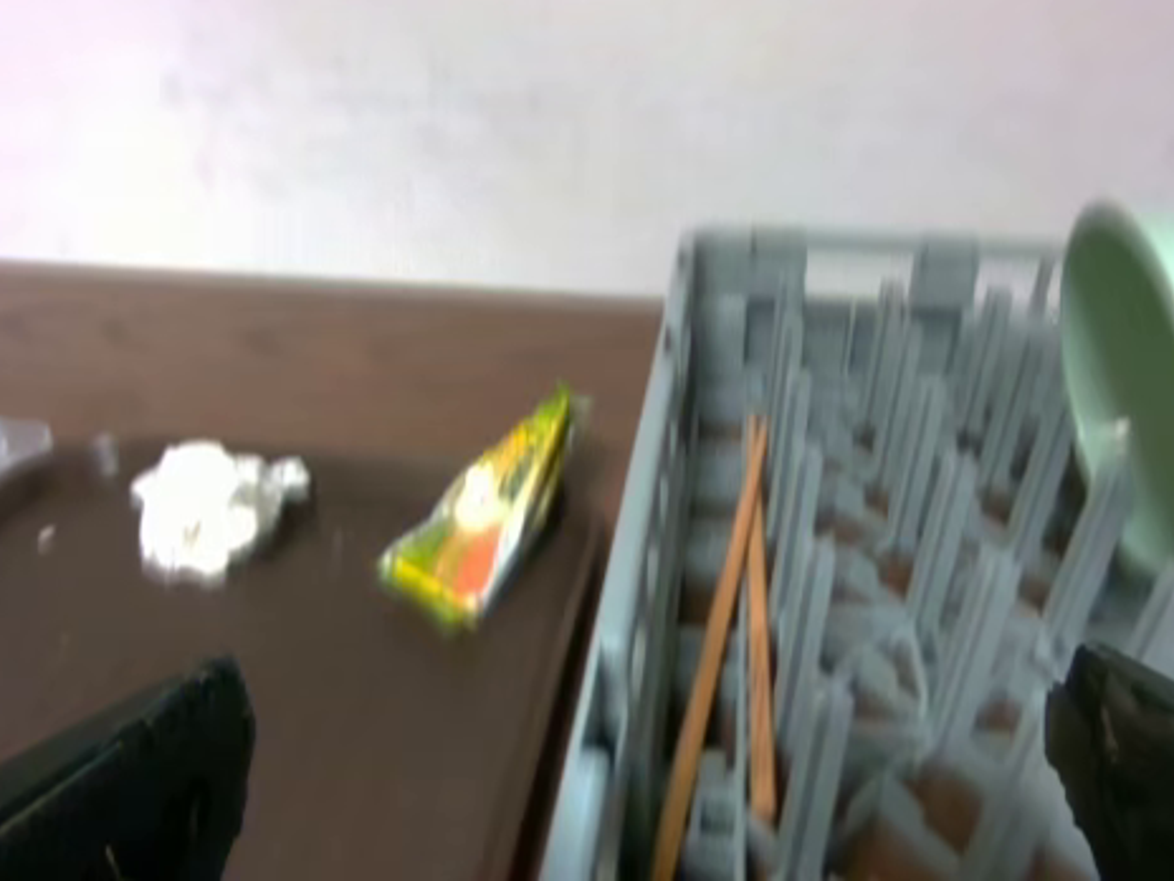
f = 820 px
In this image, the depth of the wrapper is roughly 34.8 centimeters.
From one end to the other, the wrapper is roughly 9.7 centimeters.
